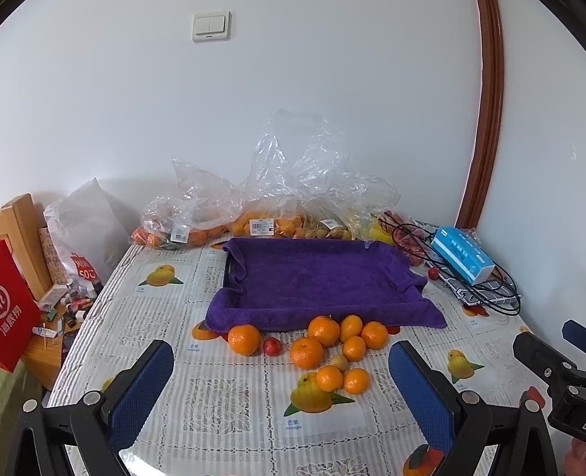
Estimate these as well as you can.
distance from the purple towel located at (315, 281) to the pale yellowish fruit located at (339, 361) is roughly 7.2 inches
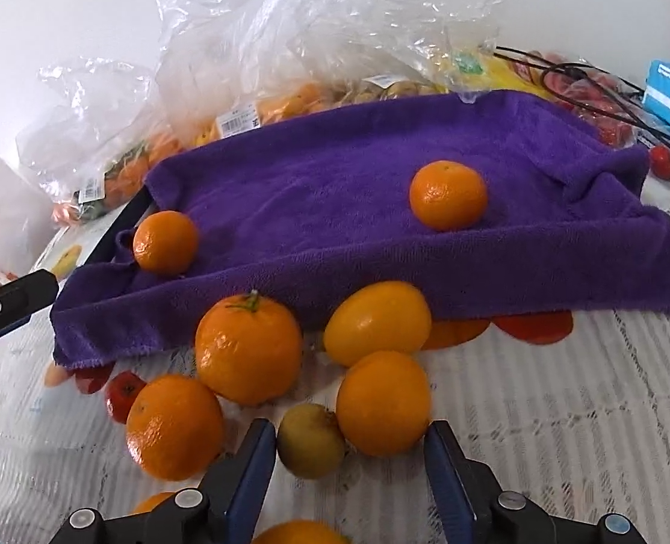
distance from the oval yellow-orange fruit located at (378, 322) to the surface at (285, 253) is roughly 3.8 inches
